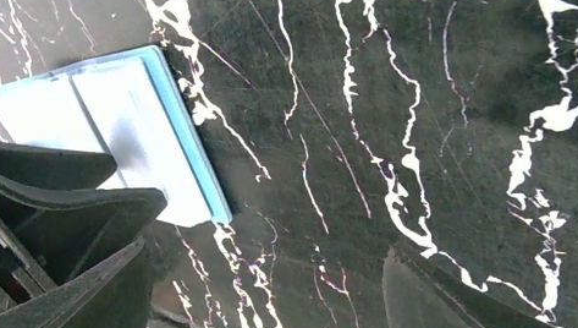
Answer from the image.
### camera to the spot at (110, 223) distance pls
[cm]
Roughly 27.0cm.

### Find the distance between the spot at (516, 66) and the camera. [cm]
The spot at (516, 66) sits about 16.4cm away.

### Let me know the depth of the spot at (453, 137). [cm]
It's roughly 19.0cm from the lens.

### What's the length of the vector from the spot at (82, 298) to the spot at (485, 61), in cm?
They're about 13.6cm apart.

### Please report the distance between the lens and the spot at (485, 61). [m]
0.169m.

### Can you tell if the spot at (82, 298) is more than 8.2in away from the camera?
no

